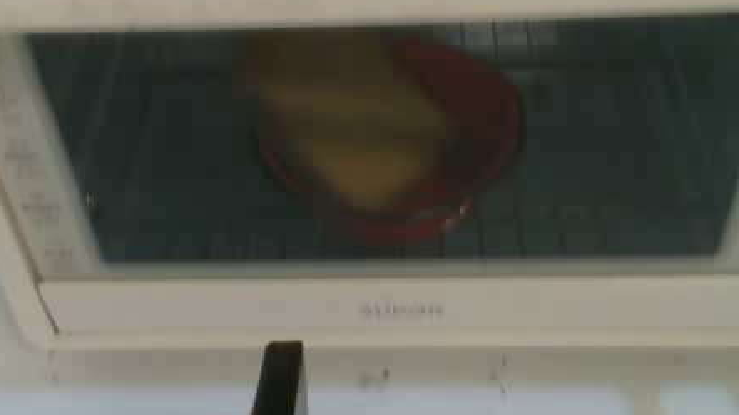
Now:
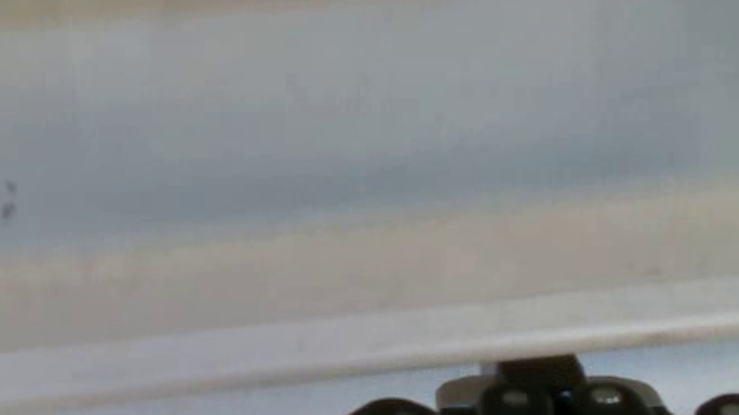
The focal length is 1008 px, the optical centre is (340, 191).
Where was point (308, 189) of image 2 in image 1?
out of view
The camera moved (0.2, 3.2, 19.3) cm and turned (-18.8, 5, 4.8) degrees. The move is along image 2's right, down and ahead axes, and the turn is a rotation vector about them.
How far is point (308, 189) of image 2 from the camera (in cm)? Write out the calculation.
Same point in image 1: out of view, so can't triangulate
Depth ≈ 34.4 cm
